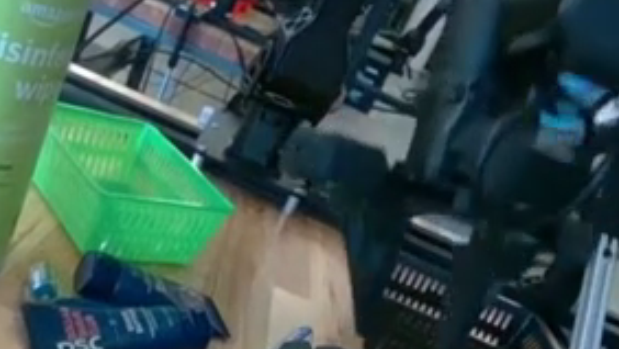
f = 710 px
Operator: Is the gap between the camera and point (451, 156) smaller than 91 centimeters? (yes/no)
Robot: yes
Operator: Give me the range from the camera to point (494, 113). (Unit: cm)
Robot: 39.9 centimeters
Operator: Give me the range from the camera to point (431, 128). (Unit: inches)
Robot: 16.1 inches
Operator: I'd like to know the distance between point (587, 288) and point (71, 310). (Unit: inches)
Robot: 22.9 inches
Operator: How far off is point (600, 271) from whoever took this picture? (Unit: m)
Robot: 0.777 meters
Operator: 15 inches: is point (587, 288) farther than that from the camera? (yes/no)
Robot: yes
